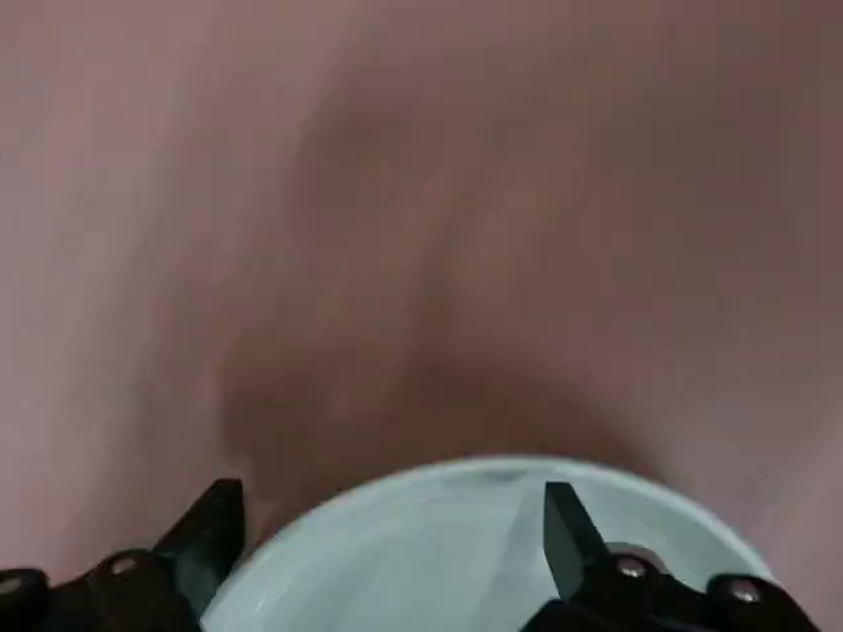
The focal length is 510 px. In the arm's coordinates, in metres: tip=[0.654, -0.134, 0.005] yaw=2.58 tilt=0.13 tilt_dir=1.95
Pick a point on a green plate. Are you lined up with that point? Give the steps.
Green plate: at (448, 565)
Spot straight below the gripper: (396, 488)
Error right in the image ≈ 0.015 m
Error up in the image ≈ -0.025 m
Image right, in the arm's axes = (cos(yaw), sin(yaw)) = (cos(2.58), sin(2.58)) = (-0.846, 0.533)
Image up, in the arm's axes = (-sin(yaw), cos(yaw)) = (-0.533, -0.846)
Move = error right * image right + error up * image up = 0.015 * (-0.846, 0.533) + (-0.025) * (-0.533, -0.846) = (0.001, 0.029) m
Goal = tip + move = (0.654, -0.134) + (0.001, 0.029) = (0.655, -0.105) m
Distance to move = sqrt(0.001^2 + 0.029^2) = 0.029 m
Lined up (within 0.02 m)? 0.029 >= 0.02, so no
